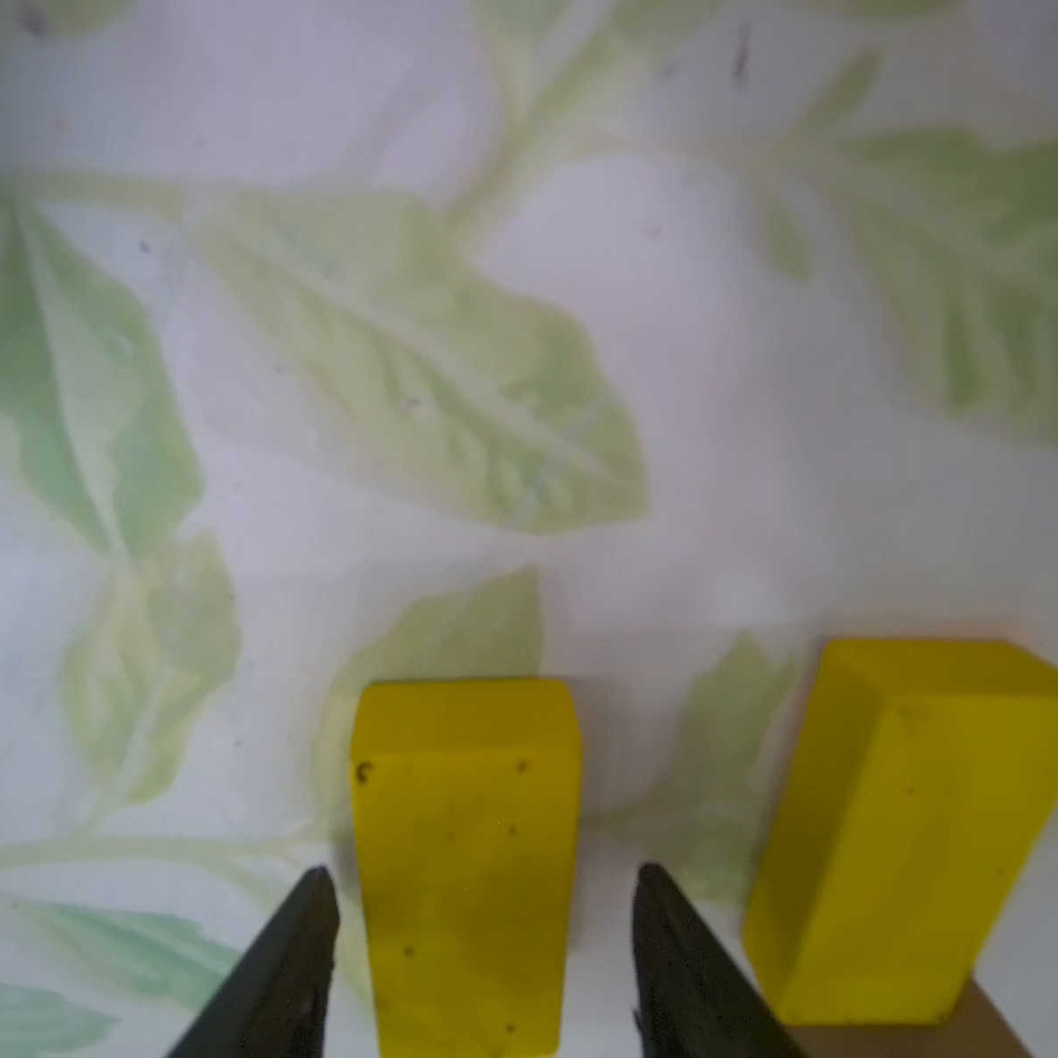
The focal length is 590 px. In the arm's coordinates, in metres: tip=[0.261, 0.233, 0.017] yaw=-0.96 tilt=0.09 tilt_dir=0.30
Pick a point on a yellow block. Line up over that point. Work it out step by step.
Yellow block: pixel (942, 740)
Where the gripper would land: (486, 890)
Error right in the image ≈ 0.059 m
Error up in the image ≈ 0.033 m
Image right, in the arm's axes = (cos(yaw), sin(yaw)) = (cos(-0.96), sin(-0.96)) = (0.574, -0.819)
Image up, in the arm's axes = (-sin(yaw), cos(yaw)) = (0.819, 0.574)
Move = error right * image right + error up * image up = 0.059 * (0.574, -0.819) + 0.033 * (0.819, 0.574) = (0.061, -0.029) m
Target = tip + move = (0.261, 0.233) + (0.061, -0.029) = (0.322, 0.204) m
Distance to move = sqrt(0.061^2 + (-0.029)^2) = 0.068 m
Already lined up (within 0.02 m)? 0.068 >= 0.02, so no
